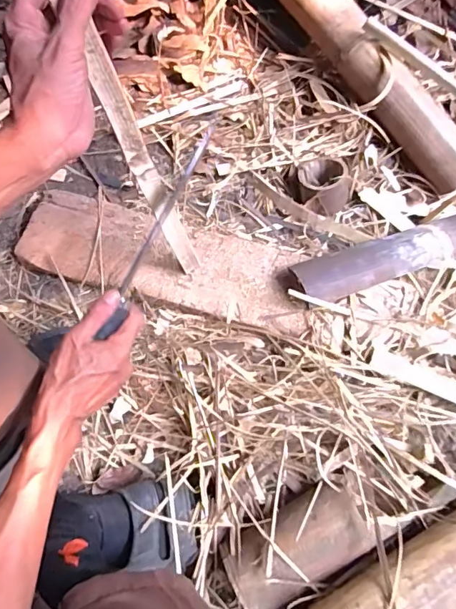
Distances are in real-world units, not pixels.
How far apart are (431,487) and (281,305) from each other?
0.272 m

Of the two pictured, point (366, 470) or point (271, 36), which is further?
point (271, 36)

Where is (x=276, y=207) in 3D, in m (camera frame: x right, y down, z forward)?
(0.073, -0.153, 0.733)

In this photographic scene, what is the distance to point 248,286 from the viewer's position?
652mm

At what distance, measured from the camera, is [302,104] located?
803 mm

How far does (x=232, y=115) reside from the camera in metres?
0.791

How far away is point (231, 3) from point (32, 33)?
25.07 inches

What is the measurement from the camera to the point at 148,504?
1.849 ft

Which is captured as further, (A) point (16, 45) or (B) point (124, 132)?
(B) point (124, 132)

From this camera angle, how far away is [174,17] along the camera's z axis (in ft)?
2.805

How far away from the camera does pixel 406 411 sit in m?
0.596

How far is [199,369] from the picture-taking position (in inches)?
24.62

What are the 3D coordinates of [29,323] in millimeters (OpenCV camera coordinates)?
(-289, 26, 649)

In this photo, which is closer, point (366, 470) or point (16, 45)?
point (16, 45)

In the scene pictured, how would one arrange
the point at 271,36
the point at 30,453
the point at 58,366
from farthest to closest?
the point at 271,36, the point at 58,366, the point at 30,453

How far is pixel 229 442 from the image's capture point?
0.602 m

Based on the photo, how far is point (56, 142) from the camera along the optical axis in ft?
1.018

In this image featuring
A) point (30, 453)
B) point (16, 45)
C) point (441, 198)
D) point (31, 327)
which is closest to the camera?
point (16, 45)

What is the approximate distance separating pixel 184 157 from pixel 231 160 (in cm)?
7.8

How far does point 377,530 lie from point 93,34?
57.4 centimetres

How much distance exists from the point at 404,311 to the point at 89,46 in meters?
0.501

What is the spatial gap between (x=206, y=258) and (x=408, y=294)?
10.92 inches

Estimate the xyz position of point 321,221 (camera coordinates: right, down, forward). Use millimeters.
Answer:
(136, -126, 710)
